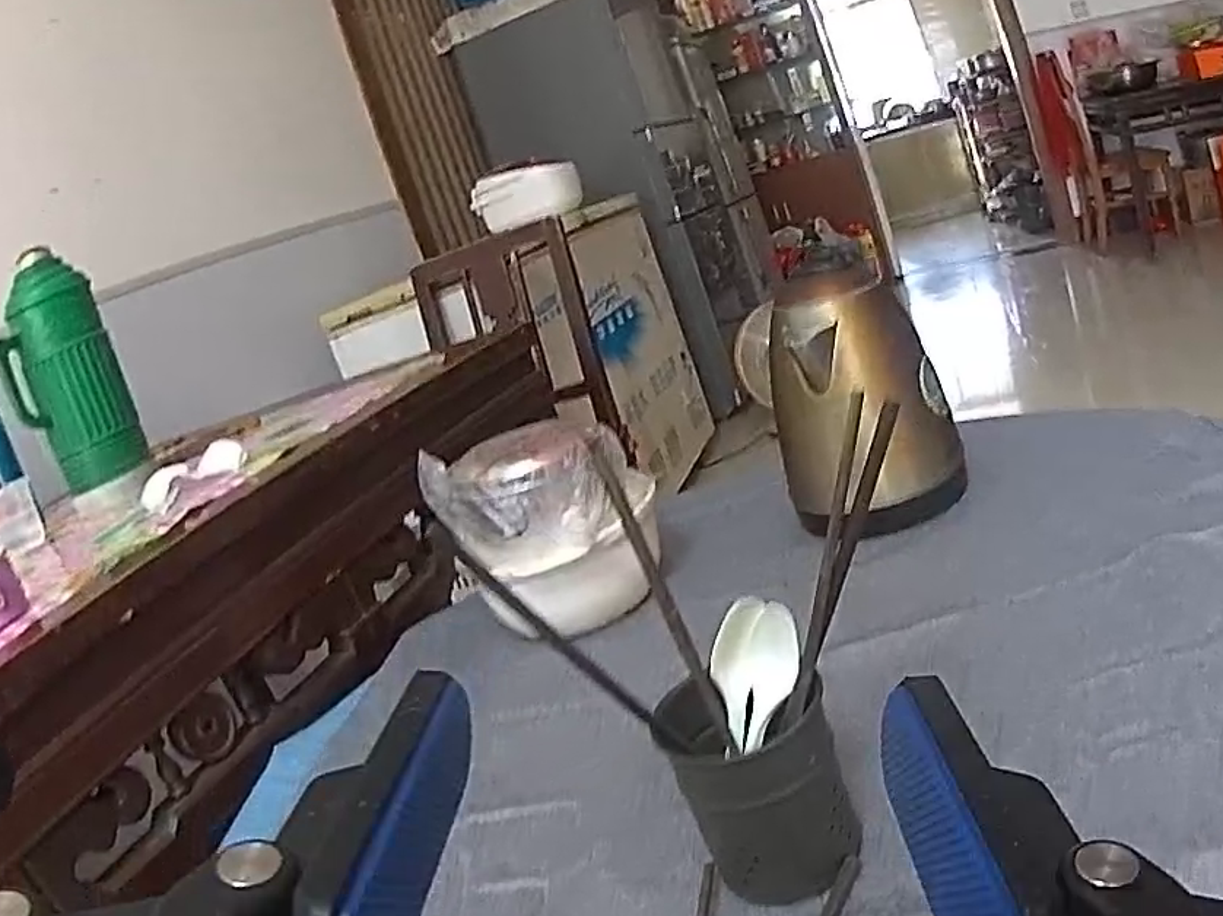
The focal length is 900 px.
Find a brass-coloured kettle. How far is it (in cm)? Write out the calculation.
Position in the image: (842, 328)
Edges: (775, 418), (940, 385)
Size in pixels = √((940 − 775)² + (418 − 385)²) = 168 px
True size ≈ 13.8 cm
Distance = focal length × true size ÷ size in pixels = 900 × 13.8 ÷ 168 = 73.9 cm
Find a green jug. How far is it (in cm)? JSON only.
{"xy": [56, 362], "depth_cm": 88.5}
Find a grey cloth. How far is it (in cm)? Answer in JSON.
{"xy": [1143, 611], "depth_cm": 49.2}
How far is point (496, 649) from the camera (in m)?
0.74
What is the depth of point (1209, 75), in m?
3.15
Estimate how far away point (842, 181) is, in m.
4.60
